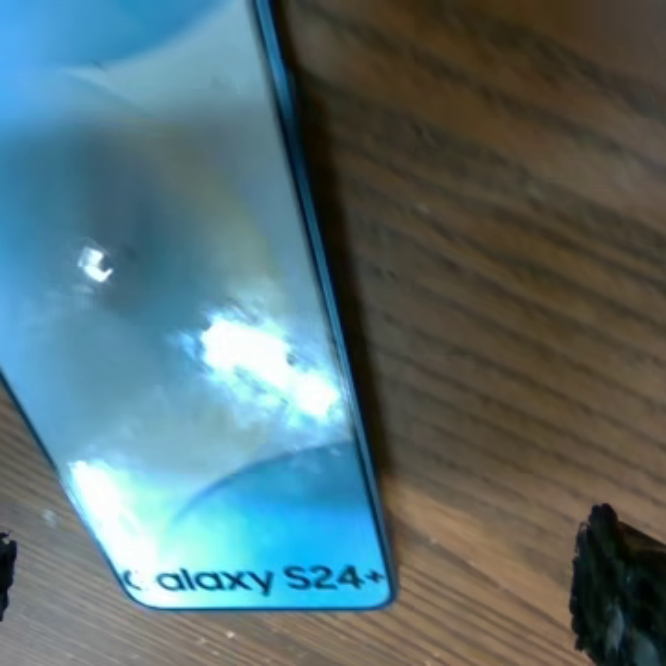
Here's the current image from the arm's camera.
Getting the TCP in line with the phone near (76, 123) takes 35 millimetres left and 60 millimetres up.
The camera's distance to the phone comes out to 96 millimetres.
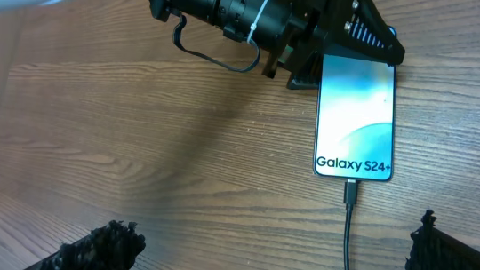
The camera's distance to the phone comes out to 292 millimetres.
